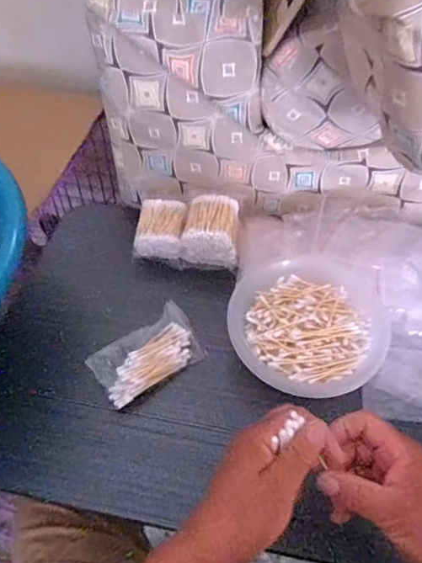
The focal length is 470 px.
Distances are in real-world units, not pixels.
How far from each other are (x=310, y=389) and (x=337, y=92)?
32.2 centimetres

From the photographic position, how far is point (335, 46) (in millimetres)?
464

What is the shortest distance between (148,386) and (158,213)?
22.2 centimetres

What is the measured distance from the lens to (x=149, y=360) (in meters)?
0.519

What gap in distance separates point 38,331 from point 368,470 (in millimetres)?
382

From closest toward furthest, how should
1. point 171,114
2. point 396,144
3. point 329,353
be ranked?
point 396,144, point 329,353, point 171,114

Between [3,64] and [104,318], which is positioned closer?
[104,318]

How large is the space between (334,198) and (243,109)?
0.588 feet

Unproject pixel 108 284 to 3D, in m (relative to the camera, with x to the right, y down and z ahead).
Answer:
(-0.131, 0.004, 0.604)

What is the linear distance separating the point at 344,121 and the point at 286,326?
249 mm

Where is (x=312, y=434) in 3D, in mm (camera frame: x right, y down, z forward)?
(74, 111, 347)

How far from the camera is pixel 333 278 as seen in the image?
557 millimetres

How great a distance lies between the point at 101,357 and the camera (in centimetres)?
50.9

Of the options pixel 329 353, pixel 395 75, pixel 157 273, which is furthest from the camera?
pixel 157 273

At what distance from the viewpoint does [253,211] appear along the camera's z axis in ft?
2.164

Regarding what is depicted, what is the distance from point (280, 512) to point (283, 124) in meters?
0.416

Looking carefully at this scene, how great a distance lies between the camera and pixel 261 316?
52.2cm

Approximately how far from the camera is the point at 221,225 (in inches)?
22.40

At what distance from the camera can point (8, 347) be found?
54.1 cm

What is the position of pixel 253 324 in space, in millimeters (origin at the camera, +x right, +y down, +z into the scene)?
(46, 46, 513)

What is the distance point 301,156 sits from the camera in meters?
0.589

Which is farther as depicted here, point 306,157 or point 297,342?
point 306,157
